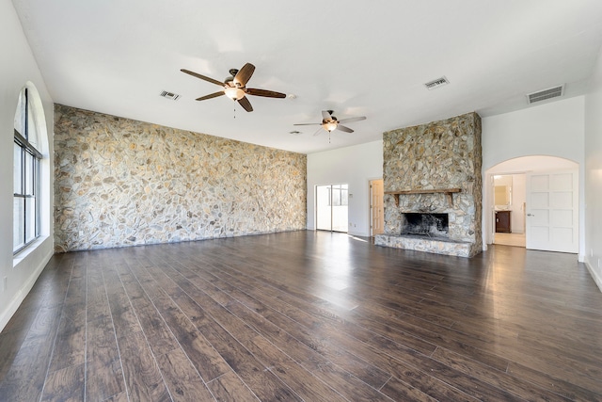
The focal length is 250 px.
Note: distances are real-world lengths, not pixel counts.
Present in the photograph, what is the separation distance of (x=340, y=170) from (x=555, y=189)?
5.52 metres

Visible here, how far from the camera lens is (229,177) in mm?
7676

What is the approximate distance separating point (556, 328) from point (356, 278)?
2062 millimetres

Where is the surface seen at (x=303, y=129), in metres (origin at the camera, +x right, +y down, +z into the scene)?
(0.06, -1.90, 6.54)

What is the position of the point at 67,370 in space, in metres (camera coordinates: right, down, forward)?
(-1.56, 1.13, 1.64)

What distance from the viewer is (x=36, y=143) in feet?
14.5

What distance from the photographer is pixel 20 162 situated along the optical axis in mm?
3447

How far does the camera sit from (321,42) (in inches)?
118

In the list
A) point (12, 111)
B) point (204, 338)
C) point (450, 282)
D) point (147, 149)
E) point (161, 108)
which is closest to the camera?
point (204, 338)

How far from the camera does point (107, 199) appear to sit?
5.66 m

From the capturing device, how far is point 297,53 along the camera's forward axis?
3205 mm

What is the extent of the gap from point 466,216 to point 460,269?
1.87m

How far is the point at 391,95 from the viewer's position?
4.45 meters

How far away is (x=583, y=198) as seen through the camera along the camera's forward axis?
4.53 metres

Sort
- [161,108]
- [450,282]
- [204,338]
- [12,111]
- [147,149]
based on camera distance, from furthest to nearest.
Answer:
[147,149]
[161,108]
[450,282]
[12,111]
[204,338]

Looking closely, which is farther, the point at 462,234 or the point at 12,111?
the point at 462,234

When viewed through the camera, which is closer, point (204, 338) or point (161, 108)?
point (204, 338)

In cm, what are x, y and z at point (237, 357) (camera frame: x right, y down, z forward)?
(-46, 114, 179)

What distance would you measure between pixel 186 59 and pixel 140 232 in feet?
15.0

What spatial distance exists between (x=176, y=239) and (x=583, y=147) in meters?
9.08

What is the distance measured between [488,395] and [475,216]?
195 inches

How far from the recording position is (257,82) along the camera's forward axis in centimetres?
394

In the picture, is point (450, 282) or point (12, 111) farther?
point (450, 282)
